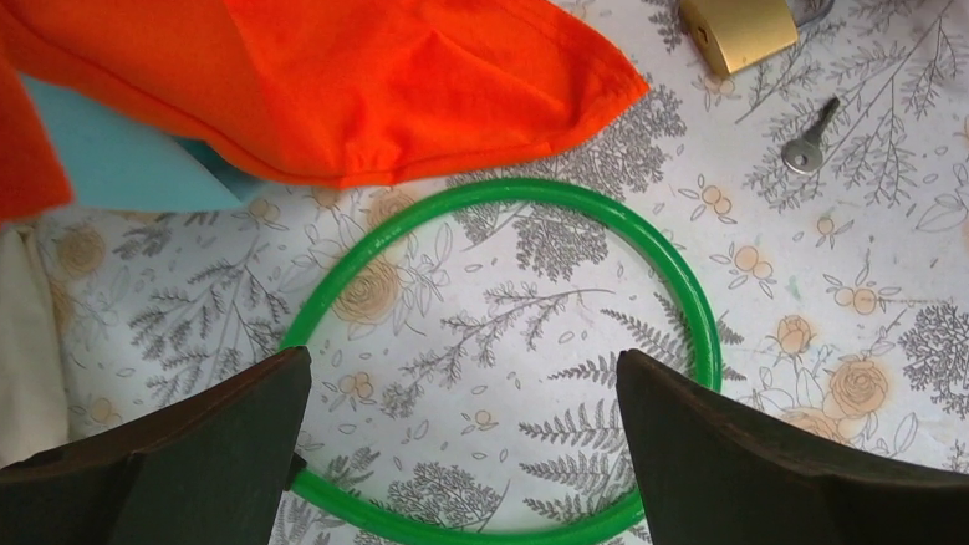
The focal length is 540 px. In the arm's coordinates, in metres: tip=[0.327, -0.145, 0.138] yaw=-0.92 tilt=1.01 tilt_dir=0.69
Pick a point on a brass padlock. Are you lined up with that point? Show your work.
Brass padlock: at (738, 18)
Spot straight below the gripper: (483, 359)
Gap right in the picture ≈ 0.127 m
Gap up in the picture ≈ 0.166 m
Picture right, in the arm's axes = (cos(yaw), sin(yaw)) = (cos(-0.92), sin(-0.92)) = (0.606, -0.796)
Picture up, in the arm's axes = (-sin(yaw), cos(yaw)) = (0.796, 0.606)
Move = gap right × picture right + gap up × picture up = 0.127 × (0.606, -0.796) + 0.166 × (0.796, 0.606) = (0.209, 0.000) m
Target = tip + move = (0.327, -0.145) + (0.209, 0.000) = (0.536, -0.145) m
Length of the move = √(0.209² + 0.000²) = 0.209 m
Lined up (within 0.02 m)? 0.209 ≥ 0.02, so no
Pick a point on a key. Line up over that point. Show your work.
Key: at (804, 157)
Spot straight below the gripper: (483, 359)
Gap right in the picture ≈ 0.165 m
Gap up in the picture ≈ 0.102 m
Picture right, in the arm's axes = (cos(yaw), sin(yaw)) = (cos(-0.92), sin(-0.92)) = (0.606, -0.796)
Picture up, in the arm's axes = (-sin(yaw), cos(yaw)) = (0.796, 0.606)
Move = gap right × picture right + gap up × picture up = 0.165 × (0.606, -0.796) + 0.102 × (0.796, 0.606) = (0.181, -0.070) m
Target = tip + move = (0.327, -0.145) + (0.181, -0.070) = (0.508, -0.215) m
Length of the move = √(0.181² + (-0.070)²) = 0.194 m
Already lined up (within 0.02 m)? 0.194 ≥ 0.02, so no
